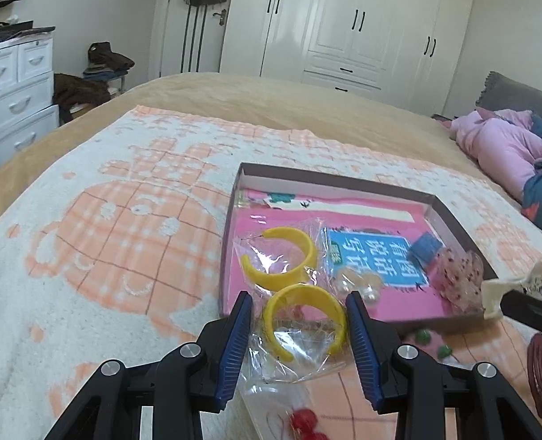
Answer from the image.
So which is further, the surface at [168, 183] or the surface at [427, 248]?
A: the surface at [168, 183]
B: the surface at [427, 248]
A: the surface at [168, 183]

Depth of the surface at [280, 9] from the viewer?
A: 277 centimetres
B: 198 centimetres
B: 198 centimetres

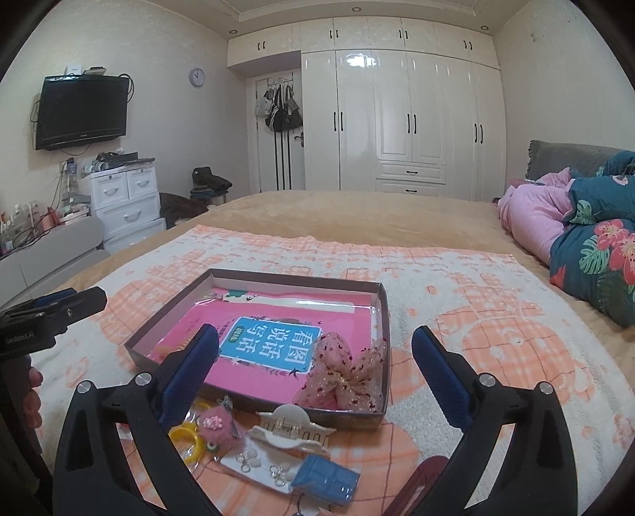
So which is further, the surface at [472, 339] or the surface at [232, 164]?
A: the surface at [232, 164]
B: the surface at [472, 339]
A: the surface at [232, 164]

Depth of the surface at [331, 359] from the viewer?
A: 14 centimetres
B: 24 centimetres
B: 24 centimetres

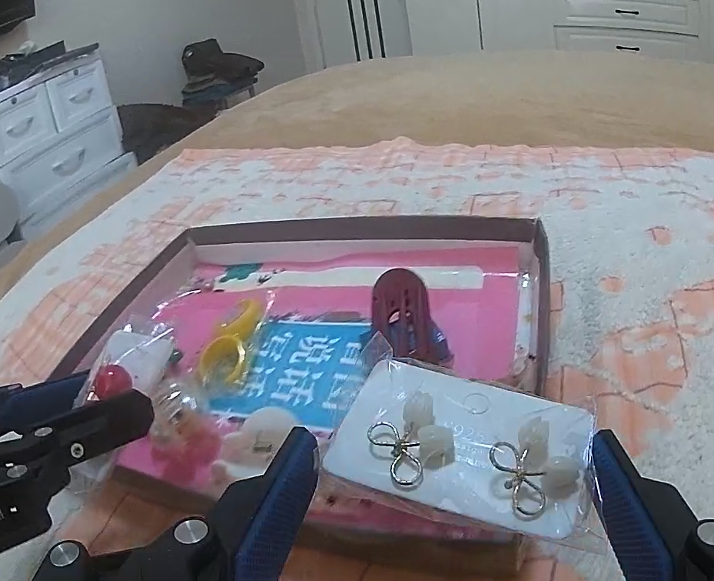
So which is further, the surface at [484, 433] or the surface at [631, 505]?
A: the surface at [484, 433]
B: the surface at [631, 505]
A: the surface at [484, 433]

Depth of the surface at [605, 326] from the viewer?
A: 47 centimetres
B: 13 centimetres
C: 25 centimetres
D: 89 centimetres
C: 25 centimetres

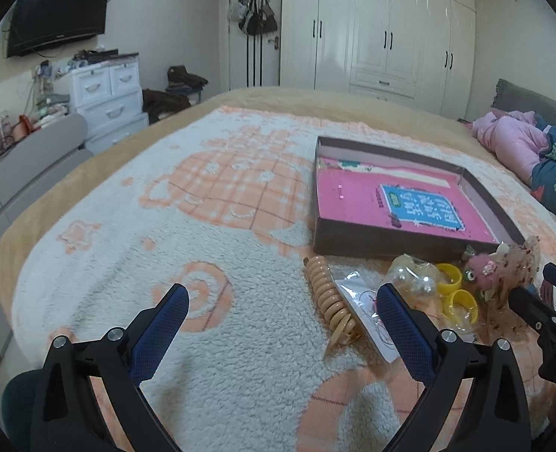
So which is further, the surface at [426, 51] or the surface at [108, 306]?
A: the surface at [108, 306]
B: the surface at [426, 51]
B: the surface at [426, 51]

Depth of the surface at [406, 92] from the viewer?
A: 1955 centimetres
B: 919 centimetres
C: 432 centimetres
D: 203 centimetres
D: 203 centimetres

